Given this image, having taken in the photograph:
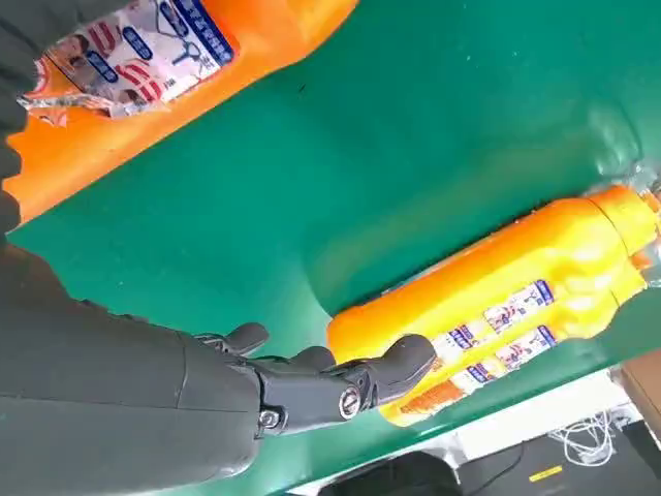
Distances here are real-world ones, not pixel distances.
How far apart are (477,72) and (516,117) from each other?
0.048 meters

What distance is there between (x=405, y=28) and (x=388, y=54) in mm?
14

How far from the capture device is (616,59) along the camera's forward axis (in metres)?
0.265

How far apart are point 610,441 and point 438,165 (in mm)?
849

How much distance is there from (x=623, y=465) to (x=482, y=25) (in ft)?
3.019

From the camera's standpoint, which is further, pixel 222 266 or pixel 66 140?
pixel 222 266

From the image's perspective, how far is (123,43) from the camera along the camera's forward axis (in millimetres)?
144

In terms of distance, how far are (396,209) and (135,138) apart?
0.186m

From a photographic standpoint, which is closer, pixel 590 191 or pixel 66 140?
pixel 66 140

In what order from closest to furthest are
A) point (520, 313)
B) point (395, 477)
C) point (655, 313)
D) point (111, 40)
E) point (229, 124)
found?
point (111, 40) < point (229, 124) < point (520, 313) < point (655, 313) < point (395, 477)

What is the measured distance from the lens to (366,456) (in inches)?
30.00

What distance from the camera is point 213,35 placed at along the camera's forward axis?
0.151 metres

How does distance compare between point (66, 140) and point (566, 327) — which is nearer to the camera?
point (66, 140)

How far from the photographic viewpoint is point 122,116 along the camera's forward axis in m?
0.161

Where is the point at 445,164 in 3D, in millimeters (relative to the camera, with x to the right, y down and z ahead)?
(75, -54, 294)

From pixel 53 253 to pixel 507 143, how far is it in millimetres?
301

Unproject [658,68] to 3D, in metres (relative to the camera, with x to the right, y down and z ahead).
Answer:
(0.203, -0.111, 0.278)

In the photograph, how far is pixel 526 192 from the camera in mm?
335

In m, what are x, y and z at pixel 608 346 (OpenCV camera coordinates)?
(0.393, 0.140, 0.633)

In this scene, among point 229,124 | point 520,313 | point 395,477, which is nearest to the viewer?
point 229,124

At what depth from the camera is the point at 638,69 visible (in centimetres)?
27.4

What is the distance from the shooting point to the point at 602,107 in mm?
291

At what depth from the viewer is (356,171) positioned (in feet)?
0.921
